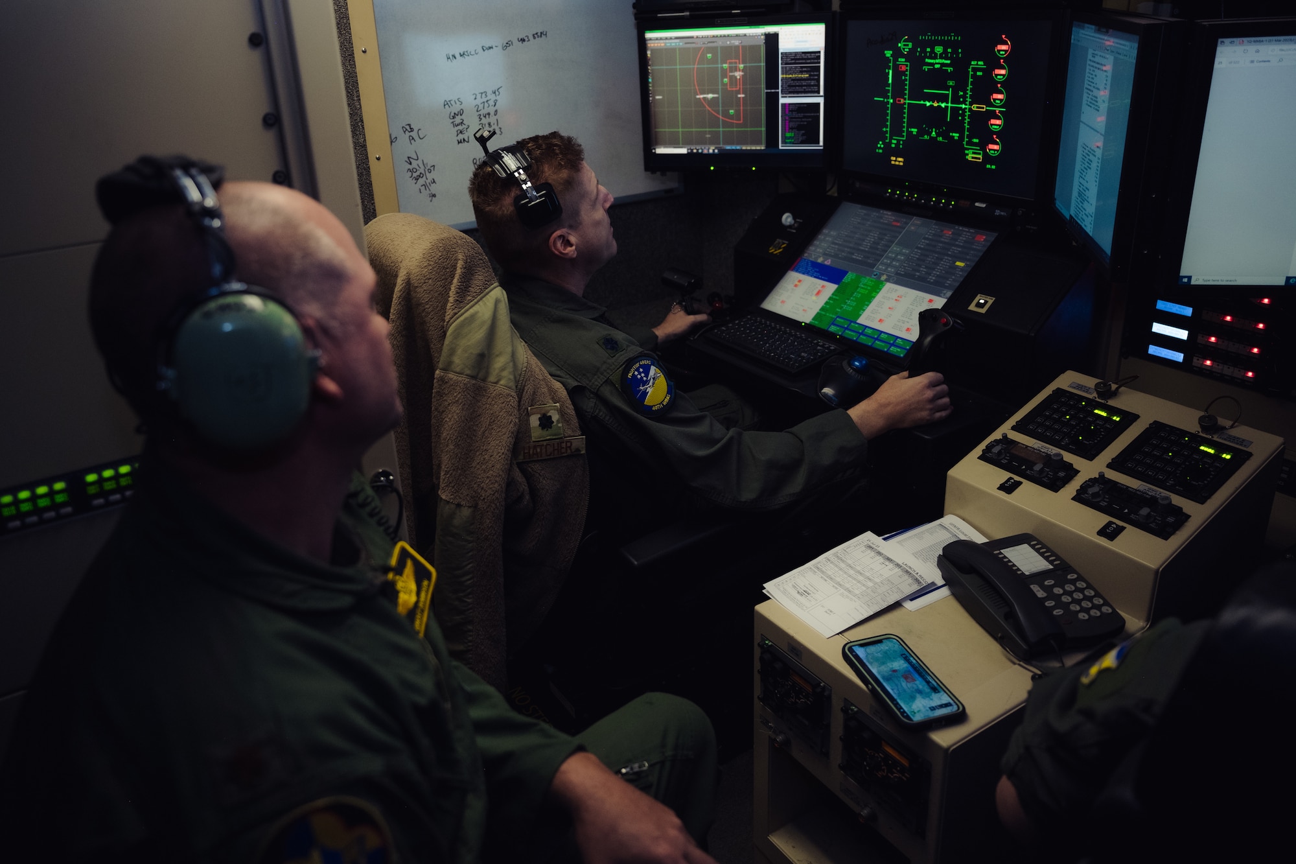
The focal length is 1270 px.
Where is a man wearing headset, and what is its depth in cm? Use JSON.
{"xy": [631, 370], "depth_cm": 182.5}
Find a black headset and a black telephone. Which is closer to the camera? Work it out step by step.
Black headset: pixel (232, 344), depth ≈ 107.7 cm
Black telephone: pixel (1026, 595), depth ≈ 156.0 cm
Compare the depths: 107.7 < 156.0
Closer to the camera: black headset
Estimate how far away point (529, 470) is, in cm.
176.4
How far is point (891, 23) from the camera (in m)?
2.209
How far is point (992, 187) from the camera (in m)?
2.116
